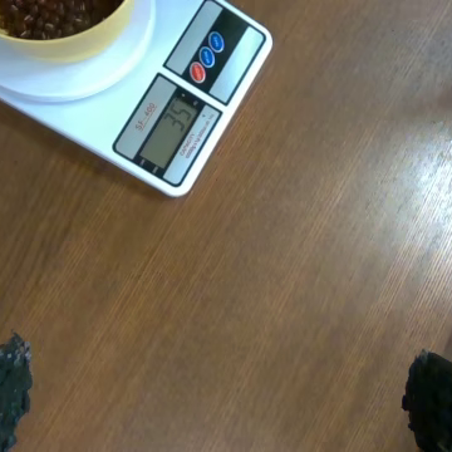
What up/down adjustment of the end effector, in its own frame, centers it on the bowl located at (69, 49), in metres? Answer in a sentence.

For the arm to point straight at the bowl located at (69, 49), its up/down shift in the gripper frame is 0.061 metres up.

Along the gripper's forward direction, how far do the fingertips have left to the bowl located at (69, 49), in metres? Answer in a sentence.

Projected onto the approach axis, the distance from the fingertips to the bowl located at (69, 49) comes to 0.202 metres.

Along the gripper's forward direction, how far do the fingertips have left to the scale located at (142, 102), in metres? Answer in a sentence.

Projected onto the approach axis, the distance from the fingertips to the scale located at (142, 102) comes to 0.235 metres.

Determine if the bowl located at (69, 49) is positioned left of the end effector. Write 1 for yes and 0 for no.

1

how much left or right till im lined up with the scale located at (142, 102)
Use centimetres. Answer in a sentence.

To be in line with the scale located at (142, 102), the fingertips should slide 6.0 centimetres left.

